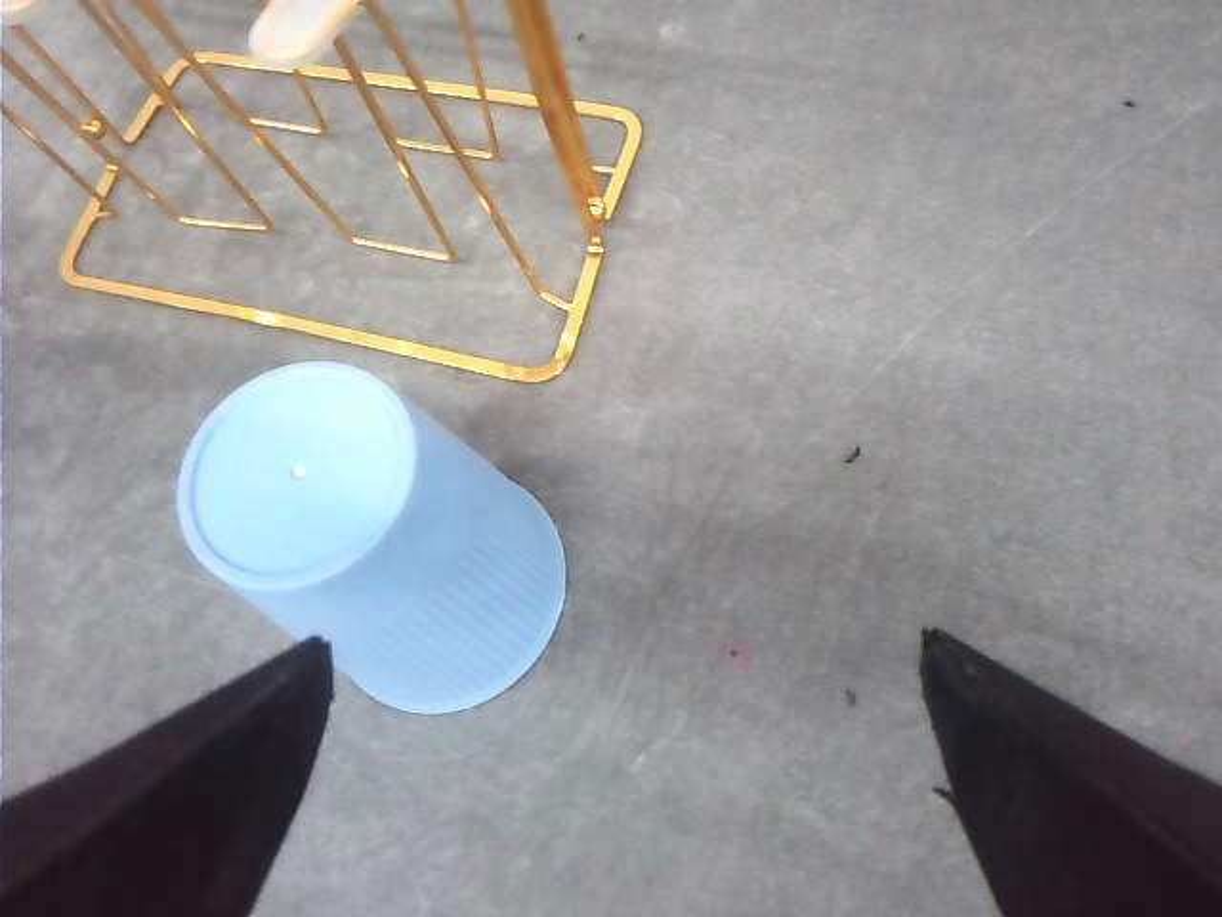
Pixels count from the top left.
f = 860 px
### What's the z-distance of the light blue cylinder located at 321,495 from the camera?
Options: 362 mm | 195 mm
195 mm

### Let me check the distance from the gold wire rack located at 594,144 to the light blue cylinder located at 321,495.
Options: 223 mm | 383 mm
223 mm

